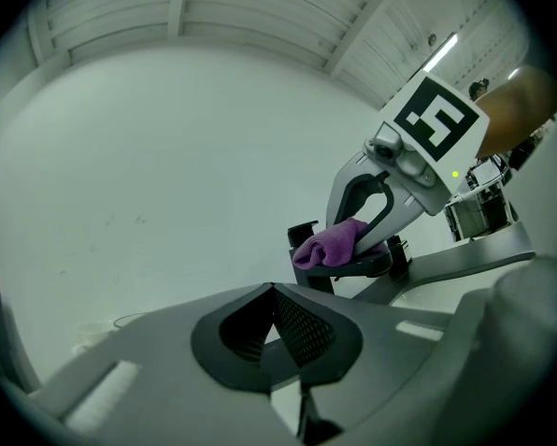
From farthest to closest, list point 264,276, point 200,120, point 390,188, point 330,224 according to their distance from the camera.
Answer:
1. point 200,120
2. point 264,276
3. point 330,224
4. point 390,188

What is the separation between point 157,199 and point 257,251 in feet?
0.703

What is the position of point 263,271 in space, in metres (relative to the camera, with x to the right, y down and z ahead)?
(-0.028, 0.089, 0.251)

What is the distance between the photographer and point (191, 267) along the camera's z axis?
0.675 feet

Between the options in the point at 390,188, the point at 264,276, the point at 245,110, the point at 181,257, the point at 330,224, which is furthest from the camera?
the point at 245,110

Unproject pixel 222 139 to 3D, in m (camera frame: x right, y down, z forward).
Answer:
(-0.138, -0.207, 0.304)

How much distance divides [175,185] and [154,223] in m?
0.083

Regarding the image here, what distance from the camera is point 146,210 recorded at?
0.645ft

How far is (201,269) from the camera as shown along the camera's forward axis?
0.694 ft

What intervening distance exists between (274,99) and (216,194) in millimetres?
496

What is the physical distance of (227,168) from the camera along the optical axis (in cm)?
28.5

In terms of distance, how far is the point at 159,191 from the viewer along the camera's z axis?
8.46 inches

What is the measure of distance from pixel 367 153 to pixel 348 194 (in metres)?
0.050

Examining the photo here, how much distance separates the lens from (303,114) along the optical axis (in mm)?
486

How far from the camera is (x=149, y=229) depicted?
0.631 feet

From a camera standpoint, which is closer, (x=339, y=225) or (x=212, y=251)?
(x=339, y=225)

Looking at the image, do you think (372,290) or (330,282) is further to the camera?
(372,290)

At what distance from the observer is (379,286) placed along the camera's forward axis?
0.308 meters

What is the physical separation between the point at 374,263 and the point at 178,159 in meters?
0.374

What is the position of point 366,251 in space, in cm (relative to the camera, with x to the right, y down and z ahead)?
(9.8, 3.3, 14.1)

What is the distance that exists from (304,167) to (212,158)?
0.791 ft

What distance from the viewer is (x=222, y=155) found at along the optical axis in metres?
0.291

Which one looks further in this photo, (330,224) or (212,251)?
(212,251)
